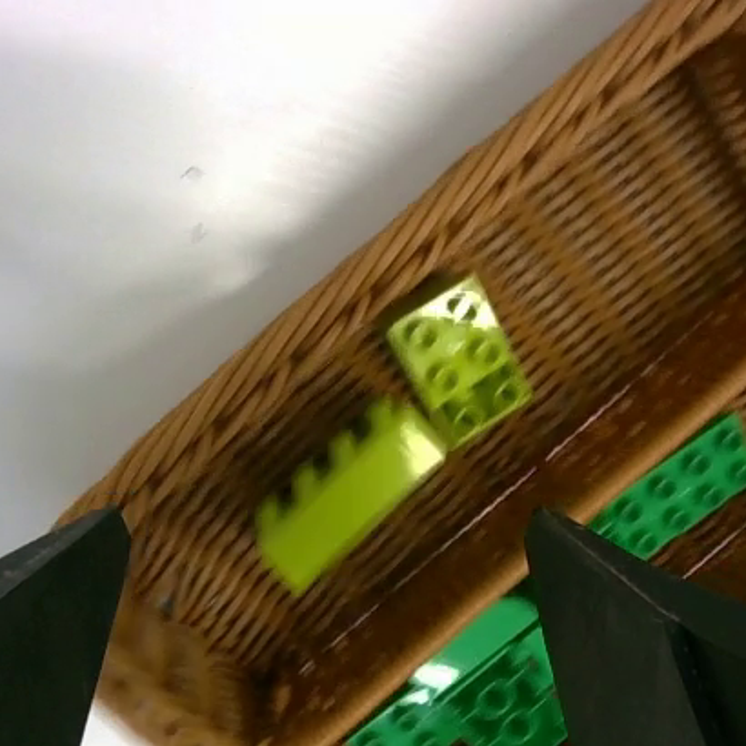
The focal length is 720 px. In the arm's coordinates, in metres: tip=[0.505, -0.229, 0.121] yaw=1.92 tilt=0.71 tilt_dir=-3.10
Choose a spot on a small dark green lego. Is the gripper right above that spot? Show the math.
Small dark green lego: pixel (715, 464)
Going straight down, the gripper lands at: (261, 438)
Error right in the image ≈ 0.173 m
Error up in the image ≈ -0.017 m
Image right, in the arm's axes = (cos(yaw), sin(yaw)) = (cos(1.92), sin(1.92)) = (-0.342, 0.940)
Image up, in the arm's axes = (-sin(yaw), cos(yaw)) = (-0.940, -0.342)
Move = error right × image right + error up × image up = 0.173 × (-0.342, 0.940) + (-0.017) × (-0.940, -0.342) = (-0.043, 0.168) m
New position = tip + move = (0.505, -0.229) + (-0.043, 0.168) = (0.462, -0.061) m
Length of the move = √((-0.043)² + 0.168²) = 0.173 m
Lined up (within 0.02 m)? 0.173 ≥ 0.02, so no
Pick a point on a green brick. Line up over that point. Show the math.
Green brick: pixel (342, 492)
Going straight down, the gripper lands at: (261, 438)
Error right in the image ≈ 0.020 m
Error up in the image ≈ -0.012 m
Image right, in the arm's axes = (cos(yaw), sin(yaw)) = (cos(1.92), sin(1.92)) = (-0.342, 0.940)
Image up, in the arm's axes = (-sin(yaw), cos(yaw)) = (-0.940, -0.342)
Move = error right × image right + error up × image up = 0.020 × (-0.342, 0.940) + (-0.012) × (-0.940, -0.342) = (0.004, 0.023) m
New position = tip + move = (0.505, -0.229) + (0.004, 0.023) = (0.509, -0.206) m
Length of the move = √(0.004² + 0.023²) = 0.023 m
Lined up before moving (within 0.02 m)? 0.023 ≥ 0.02, so no
